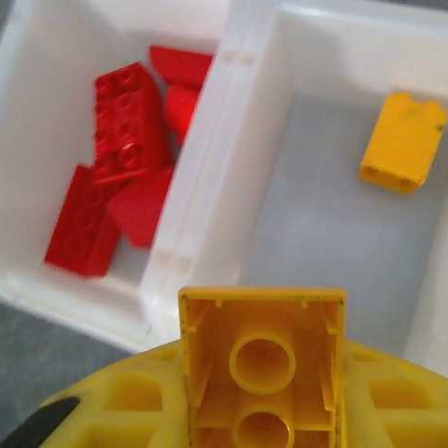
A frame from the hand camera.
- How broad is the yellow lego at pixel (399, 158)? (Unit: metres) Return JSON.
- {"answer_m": 0.032}
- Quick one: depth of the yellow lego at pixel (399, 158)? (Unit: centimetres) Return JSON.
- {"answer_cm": 17.8}
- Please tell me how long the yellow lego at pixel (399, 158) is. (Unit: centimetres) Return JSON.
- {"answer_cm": 4.7}
